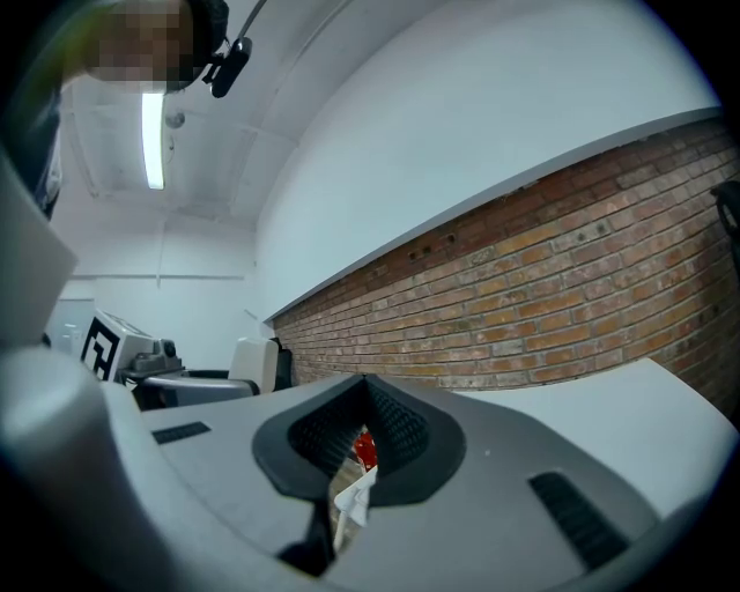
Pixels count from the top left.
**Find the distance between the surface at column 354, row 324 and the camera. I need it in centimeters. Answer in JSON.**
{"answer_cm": 107.6}

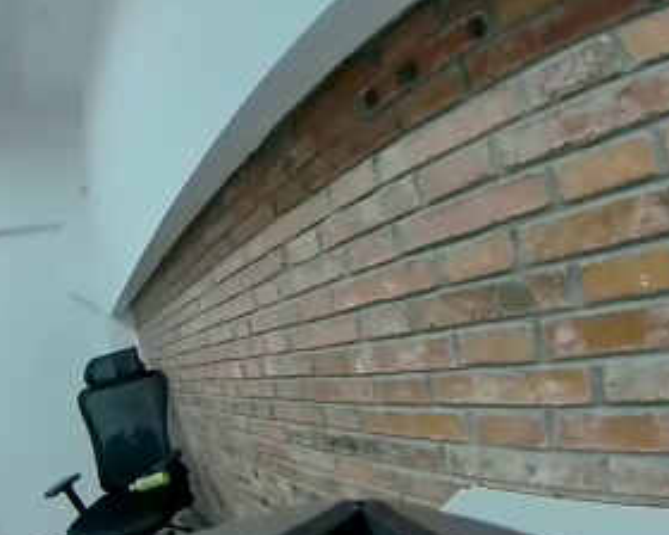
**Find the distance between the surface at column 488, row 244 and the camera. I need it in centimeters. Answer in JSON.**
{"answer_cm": 43.1}

